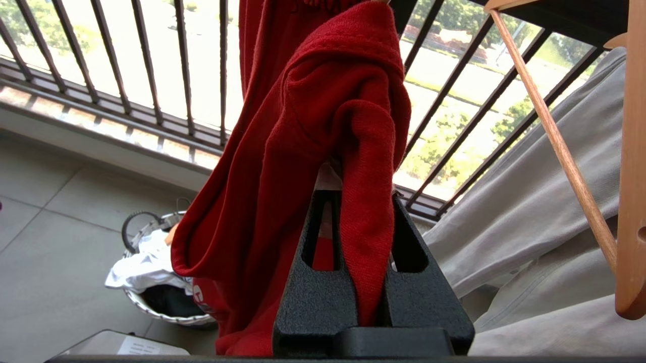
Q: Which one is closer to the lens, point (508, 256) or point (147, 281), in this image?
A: point (508, 256)
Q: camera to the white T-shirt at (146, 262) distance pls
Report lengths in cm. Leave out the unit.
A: 89.5
